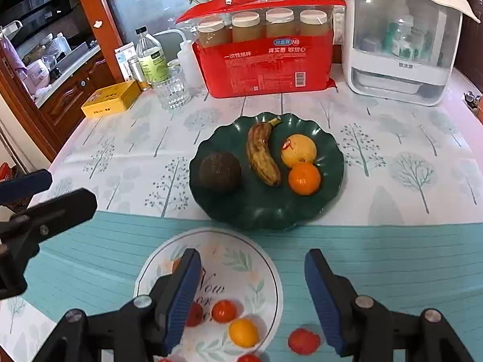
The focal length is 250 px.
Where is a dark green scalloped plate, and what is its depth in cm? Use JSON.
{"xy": [256, 206], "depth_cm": 35.3}
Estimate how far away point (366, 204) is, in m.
0.333
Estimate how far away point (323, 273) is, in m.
0.094
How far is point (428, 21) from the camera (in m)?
0.303
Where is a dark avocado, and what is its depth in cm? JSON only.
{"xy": [219, 173], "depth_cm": 33.7}
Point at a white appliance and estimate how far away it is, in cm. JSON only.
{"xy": [402, 31], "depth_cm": 34.7}
